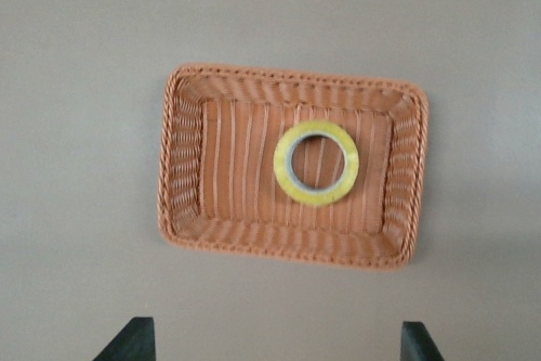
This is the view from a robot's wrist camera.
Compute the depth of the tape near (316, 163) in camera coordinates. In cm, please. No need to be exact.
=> 60 centimeters
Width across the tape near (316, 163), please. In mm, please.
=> 115 millimeters
